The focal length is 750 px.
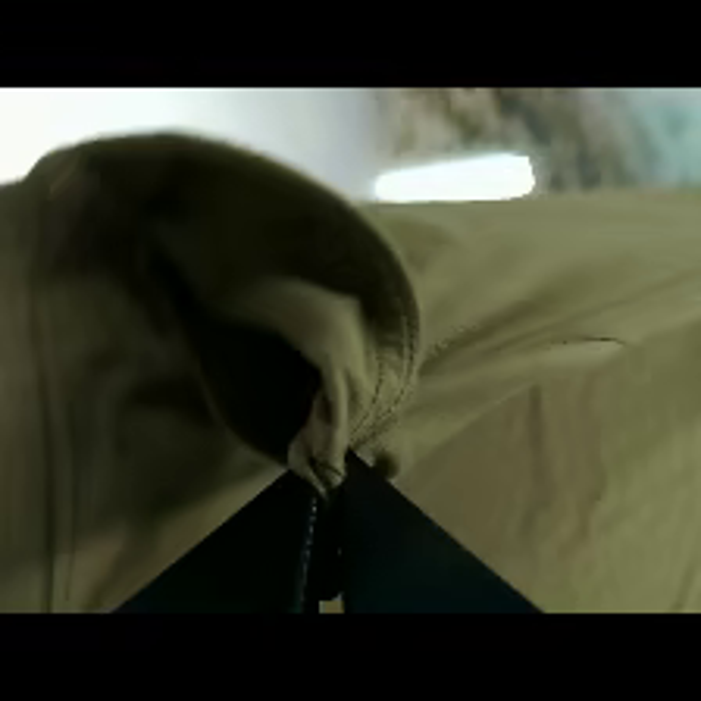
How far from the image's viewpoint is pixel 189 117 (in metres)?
0.321
